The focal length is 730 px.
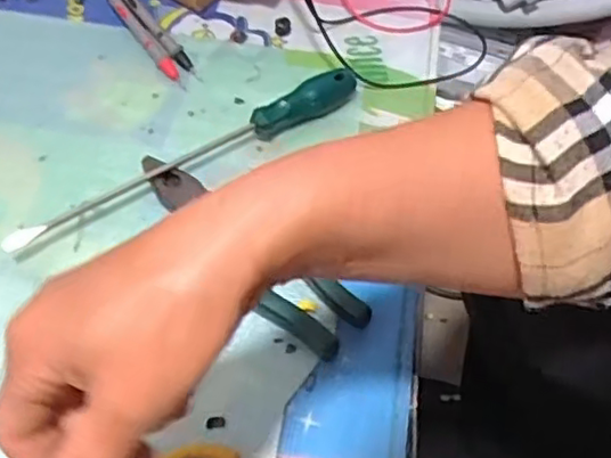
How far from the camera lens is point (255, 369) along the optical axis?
0.470m

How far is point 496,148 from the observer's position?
0.915 ft

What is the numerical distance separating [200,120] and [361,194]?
343 mm

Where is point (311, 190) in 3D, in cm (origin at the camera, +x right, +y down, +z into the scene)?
(0.2, -1.4, 26.0)

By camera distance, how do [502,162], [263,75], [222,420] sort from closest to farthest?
1. [502,162]
2. [222,420]
3. [263,75]

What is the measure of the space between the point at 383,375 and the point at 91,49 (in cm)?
37.2

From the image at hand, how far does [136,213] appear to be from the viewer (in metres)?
0.527

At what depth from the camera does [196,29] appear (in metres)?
0.638

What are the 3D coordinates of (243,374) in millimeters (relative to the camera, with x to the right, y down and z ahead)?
(-39, 90, 467)

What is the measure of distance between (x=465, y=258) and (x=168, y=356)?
12.0 cm

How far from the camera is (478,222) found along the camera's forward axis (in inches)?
11.07

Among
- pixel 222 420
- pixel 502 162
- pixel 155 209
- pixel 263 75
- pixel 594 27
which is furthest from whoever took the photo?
pixel 594 27

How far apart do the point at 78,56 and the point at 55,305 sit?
41.2 centimetres

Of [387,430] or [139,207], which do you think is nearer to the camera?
[387,430]

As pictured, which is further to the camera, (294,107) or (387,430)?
(294,107)

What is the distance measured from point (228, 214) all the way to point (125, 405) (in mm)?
71

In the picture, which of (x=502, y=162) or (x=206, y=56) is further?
(x=206, y=56)

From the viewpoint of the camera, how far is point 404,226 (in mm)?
276

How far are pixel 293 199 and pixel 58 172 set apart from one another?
13.60 inches

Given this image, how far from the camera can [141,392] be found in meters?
0.249

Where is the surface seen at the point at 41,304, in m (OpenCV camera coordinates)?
(-0.095, 0.027, 0.268)

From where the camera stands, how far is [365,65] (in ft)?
2.060

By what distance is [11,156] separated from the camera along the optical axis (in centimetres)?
55.3
